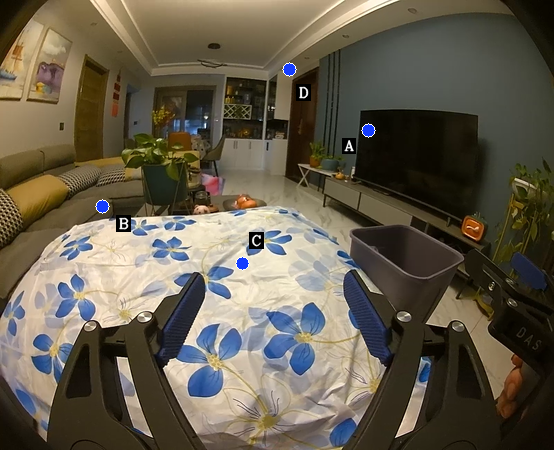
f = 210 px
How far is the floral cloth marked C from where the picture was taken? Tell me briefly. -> 37 cm.
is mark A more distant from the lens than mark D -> no
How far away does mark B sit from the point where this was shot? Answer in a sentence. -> It's about 116 cm away.
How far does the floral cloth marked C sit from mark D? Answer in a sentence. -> I'd say 463 cm.
